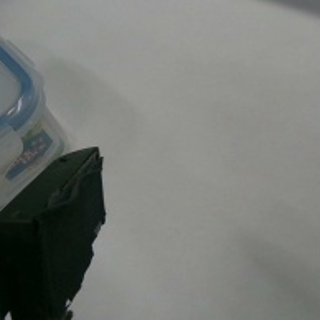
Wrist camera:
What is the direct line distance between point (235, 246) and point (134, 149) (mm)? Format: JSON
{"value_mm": 73}
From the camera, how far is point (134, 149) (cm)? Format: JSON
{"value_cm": 19.1}
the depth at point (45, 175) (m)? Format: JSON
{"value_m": 0.084}
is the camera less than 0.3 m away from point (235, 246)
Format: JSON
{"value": true}
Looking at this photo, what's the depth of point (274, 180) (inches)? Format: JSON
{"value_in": 6.5}
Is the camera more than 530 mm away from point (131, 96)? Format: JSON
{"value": false}
